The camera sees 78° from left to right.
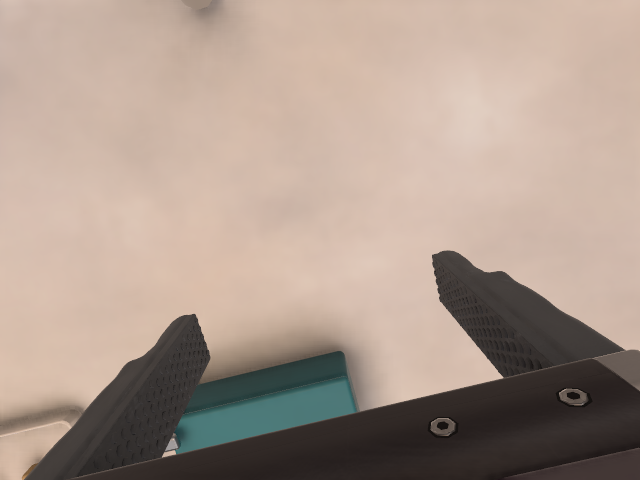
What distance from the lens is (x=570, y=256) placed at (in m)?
0.313

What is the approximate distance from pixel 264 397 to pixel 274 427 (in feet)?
0.081

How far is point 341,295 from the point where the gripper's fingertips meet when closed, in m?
0.136

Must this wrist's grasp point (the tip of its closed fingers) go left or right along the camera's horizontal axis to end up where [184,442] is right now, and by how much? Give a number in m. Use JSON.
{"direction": "left", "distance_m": 0.100}

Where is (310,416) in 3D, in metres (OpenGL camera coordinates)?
(-0.007, -0.129, -0.289)

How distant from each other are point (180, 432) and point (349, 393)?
5.05 inches

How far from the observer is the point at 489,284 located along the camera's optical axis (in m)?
0.131

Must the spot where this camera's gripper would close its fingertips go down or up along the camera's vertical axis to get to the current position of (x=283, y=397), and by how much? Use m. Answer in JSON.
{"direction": "down", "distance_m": 0.083}

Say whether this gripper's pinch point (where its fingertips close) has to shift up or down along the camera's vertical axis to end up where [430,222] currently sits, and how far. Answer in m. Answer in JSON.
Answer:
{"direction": "up", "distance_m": 0.045}

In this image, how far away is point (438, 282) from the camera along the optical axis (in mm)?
174

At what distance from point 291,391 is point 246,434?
0.158 ft

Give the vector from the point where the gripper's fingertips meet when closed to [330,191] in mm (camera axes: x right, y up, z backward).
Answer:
(9, 68, -116)

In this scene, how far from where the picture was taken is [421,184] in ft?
0.979

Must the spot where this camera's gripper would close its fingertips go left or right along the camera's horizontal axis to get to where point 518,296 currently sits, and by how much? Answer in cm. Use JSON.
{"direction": "right", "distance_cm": 6.0}

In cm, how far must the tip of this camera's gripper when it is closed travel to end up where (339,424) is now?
11.4

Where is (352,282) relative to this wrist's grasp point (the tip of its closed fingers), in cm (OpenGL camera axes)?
(2.7, -0.3, -13.2)

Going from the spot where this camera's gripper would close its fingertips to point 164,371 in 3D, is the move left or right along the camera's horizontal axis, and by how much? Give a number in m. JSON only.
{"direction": "left", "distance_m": 0.055}

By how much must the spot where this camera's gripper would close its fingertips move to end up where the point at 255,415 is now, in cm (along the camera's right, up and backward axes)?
(-4.6, -9.7, -10.6)

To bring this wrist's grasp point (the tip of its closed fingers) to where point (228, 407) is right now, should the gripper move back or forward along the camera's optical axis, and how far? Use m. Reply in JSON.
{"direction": "forward", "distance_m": 0.105}

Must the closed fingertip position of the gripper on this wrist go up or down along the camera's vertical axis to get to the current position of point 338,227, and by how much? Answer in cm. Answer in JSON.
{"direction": "up", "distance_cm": 4.1}
